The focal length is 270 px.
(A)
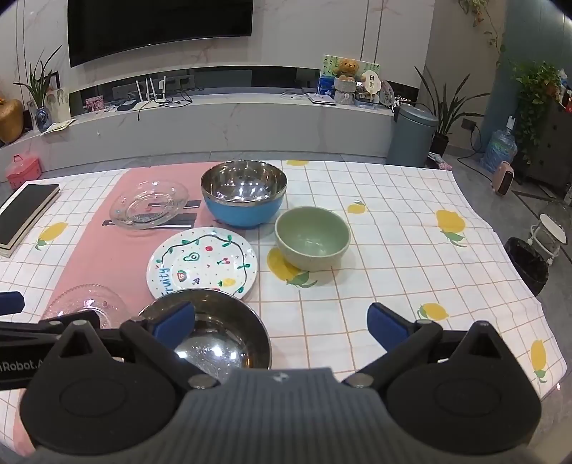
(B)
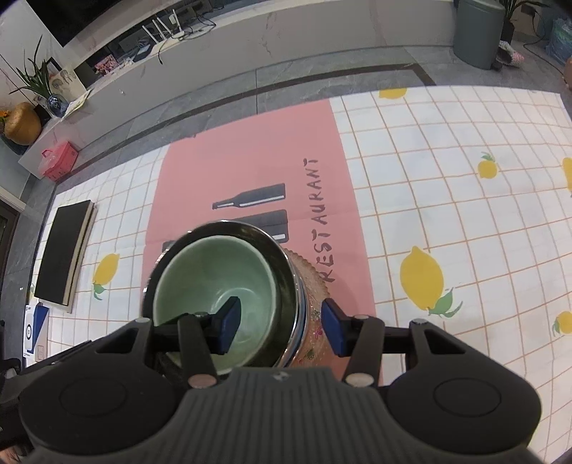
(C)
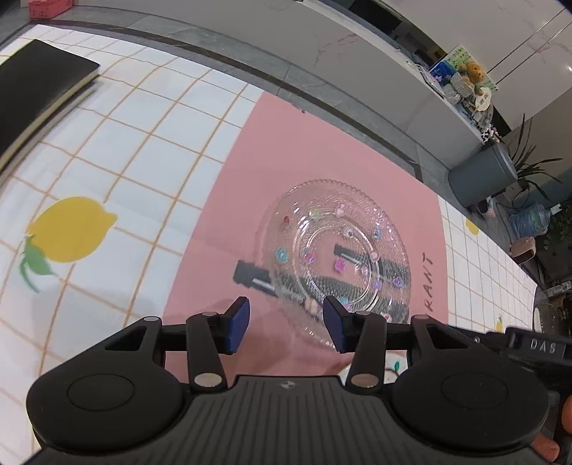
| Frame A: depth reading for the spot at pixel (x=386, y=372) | 2.4 in |
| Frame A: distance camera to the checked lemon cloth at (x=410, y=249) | 16.0 in |
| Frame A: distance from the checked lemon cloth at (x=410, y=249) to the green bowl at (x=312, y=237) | 6.8 in |
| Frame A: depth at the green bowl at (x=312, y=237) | 15.1 in |
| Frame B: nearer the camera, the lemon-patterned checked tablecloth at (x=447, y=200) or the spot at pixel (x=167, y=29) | the lemon-patterned checked tablecloth at (x=447, y=200) |
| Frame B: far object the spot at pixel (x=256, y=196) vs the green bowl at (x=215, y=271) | the spot at pixel (x=256, y=196) |
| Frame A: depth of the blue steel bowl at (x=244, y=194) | 16.4 in |
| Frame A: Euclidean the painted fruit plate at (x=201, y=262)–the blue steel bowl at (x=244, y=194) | 5.2 in |
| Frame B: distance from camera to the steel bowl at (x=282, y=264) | 6.6 in |
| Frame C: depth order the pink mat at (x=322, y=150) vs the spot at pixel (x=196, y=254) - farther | the pink mat at (x=322, y=150) |
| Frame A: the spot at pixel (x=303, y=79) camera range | 60.5 in |
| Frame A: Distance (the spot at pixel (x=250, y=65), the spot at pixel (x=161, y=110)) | 24.2 in |
